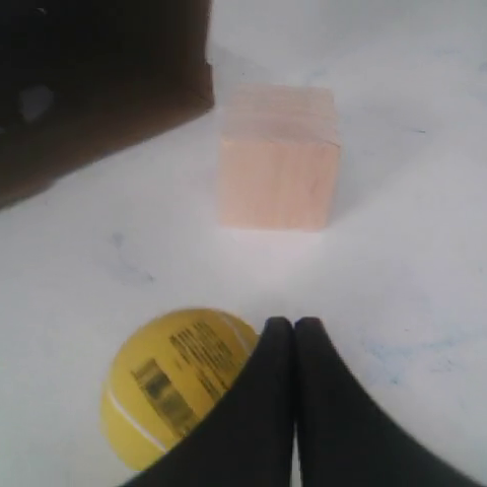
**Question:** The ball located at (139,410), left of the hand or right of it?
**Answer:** Left.

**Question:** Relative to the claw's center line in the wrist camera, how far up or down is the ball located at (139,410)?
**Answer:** Down 26 mm.

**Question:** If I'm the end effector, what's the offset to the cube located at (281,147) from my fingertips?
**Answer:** Left 3 mm, up 22 mm, forward 131 mm.

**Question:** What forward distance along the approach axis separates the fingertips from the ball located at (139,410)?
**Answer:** Around 11 mm.

